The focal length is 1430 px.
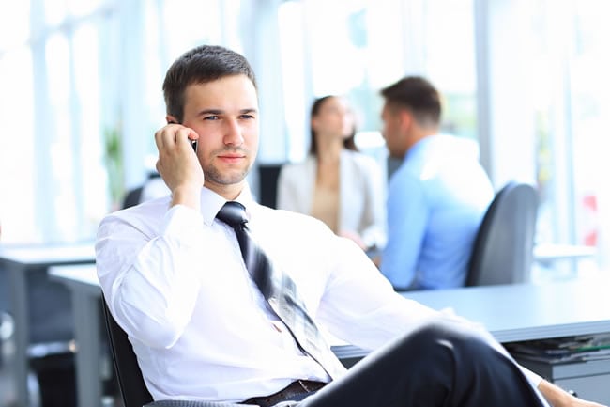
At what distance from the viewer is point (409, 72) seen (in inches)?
359

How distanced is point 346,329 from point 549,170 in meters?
4.77

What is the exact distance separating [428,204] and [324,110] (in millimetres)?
2606

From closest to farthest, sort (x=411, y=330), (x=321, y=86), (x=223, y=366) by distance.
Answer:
(x=411, y=330) < (x=223, y=366) < (x=321, y=86)

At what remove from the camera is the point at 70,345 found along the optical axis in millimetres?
7726

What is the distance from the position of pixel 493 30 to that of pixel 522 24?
181 millimetres

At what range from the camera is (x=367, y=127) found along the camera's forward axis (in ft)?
34.5

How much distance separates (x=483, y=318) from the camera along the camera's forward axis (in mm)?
3566

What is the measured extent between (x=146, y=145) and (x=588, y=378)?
36.3ft

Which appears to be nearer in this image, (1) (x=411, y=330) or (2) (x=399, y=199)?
(1) (x=411, y=330)

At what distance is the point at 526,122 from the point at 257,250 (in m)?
5.12

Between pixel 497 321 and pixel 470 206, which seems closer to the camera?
pixel 497 321

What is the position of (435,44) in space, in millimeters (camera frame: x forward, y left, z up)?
(8980, -820, 993)

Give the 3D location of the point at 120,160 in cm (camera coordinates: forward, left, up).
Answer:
(1513, 195, 46)

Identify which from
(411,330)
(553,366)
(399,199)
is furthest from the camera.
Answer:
(399,199)

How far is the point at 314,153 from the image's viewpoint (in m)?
8.05

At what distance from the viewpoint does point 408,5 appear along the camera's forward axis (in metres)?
9.16

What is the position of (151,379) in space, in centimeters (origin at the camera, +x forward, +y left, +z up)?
(290, 31, -36)

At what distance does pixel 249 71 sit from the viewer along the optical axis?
3.21 m

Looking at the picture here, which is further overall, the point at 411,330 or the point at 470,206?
the point at 470,206

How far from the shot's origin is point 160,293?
2674mm

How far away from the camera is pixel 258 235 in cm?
320

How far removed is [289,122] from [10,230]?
6090mm
